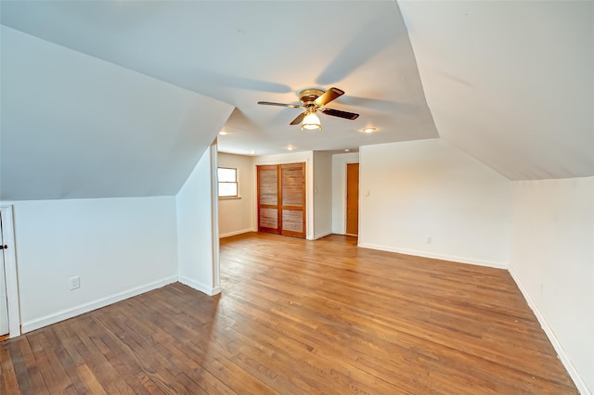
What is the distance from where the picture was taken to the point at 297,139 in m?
4.23

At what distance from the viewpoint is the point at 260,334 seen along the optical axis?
215cm

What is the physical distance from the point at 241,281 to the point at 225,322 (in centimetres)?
98

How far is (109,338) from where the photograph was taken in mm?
2117

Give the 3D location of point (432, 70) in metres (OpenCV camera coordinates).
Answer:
(0.90, -0.85, 1.55)

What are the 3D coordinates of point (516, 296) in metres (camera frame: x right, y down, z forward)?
(2.68, 1.20, 2.84)

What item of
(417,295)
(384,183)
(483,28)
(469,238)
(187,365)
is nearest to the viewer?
(483,28)

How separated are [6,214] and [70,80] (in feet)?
5.07

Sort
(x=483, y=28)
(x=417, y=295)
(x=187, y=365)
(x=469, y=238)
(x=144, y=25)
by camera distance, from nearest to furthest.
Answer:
(x=483, y=28) → (x=144, y=25) → (x=187, y=365) → (x=417, y=295) → (x=469, y=238)

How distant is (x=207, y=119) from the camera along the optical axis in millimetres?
2465

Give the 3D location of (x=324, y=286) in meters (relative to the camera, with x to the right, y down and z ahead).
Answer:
(0.37, 1.20, 3.12)

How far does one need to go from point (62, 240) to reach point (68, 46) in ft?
6.54

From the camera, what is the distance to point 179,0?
108 centimetres

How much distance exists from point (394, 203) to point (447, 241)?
3.60 feet

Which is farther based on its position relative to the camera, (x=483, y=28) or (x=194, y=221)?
(x=194, y=221)

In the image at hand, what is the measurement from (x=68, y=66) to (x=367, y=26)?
192 centimetres

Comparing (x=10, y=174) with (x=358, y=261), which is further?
(x=358, y=261)

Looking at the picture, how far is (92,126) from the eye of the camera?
1957 mm

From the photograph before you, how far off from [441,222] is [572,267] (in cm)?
243

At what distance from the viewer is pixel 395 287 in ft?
10.1

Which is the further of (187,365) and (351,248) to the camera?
(351,248)

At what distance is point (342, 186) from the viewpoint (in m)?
6.29

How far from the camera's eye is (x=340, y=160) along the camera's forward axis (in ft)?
20.7
